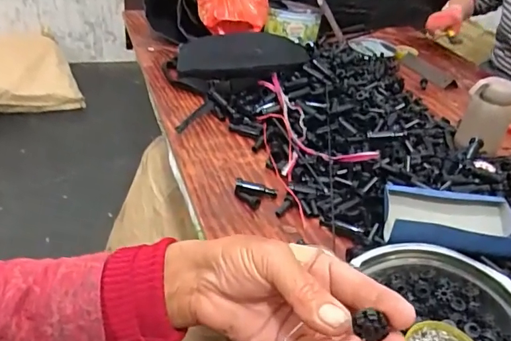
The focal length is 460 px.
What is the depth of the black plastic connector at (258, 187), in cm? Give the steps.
Edges: (235, 183), (277, 194)
Physical size ~ 6.7 cm
Apparent size = sqrt((277 - 235)**2 + (194 - 183)**2) = 43 px
Distance = focal length * physical size / apparent size = 460 * 6.7 / 43 = 71.7 cm
